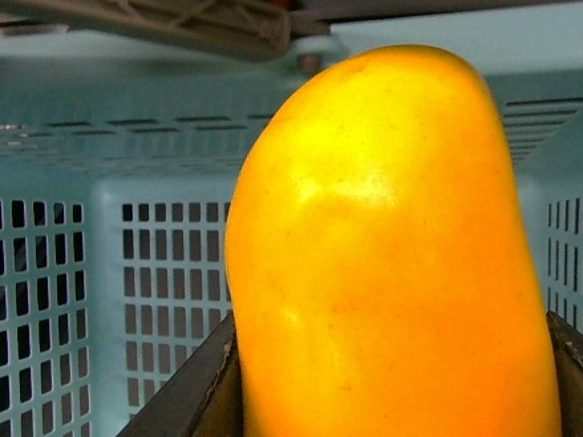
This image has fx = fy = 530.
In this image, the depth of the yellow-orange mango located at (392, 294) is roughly 72mm.
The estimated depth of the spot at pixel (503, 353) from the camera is 75mm.
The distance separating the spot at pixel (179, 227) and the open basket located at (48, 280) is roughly 93mm.
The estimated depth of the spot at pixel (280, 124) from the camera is 86mm.
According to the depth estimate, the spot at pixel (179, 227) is 393mm from the camera.
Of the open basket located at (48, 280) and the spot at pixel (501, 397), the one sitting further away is the open basket located at (48, 280).
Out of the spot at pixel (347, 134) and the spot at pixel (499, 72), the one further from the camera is the spot at pixel (499, 72).
